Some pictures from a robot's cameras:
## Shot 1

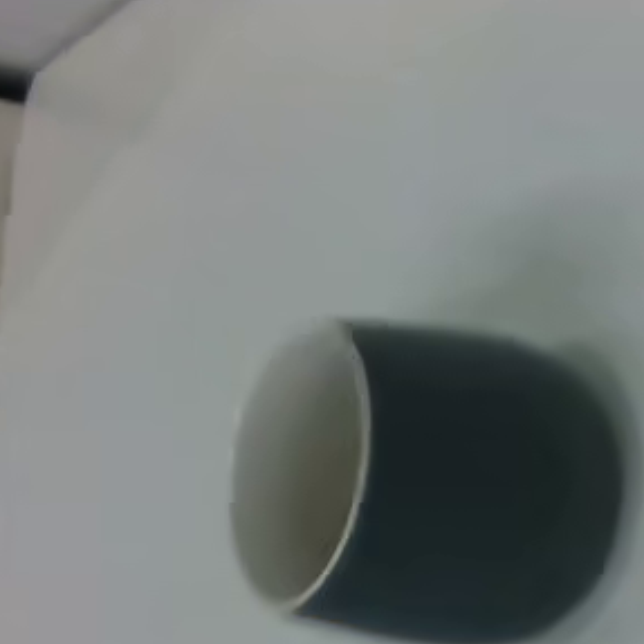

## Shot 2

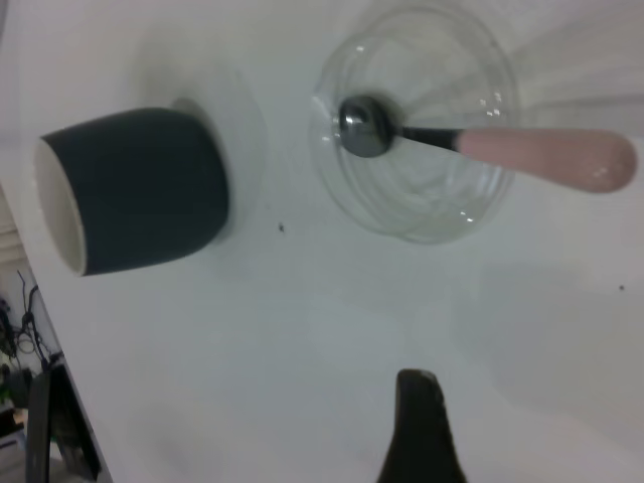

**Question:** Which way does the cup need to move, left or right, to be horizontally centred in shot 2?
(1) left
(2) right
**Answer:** (2) right

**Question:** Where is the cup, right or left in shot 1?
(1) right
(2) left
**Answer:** (1) right

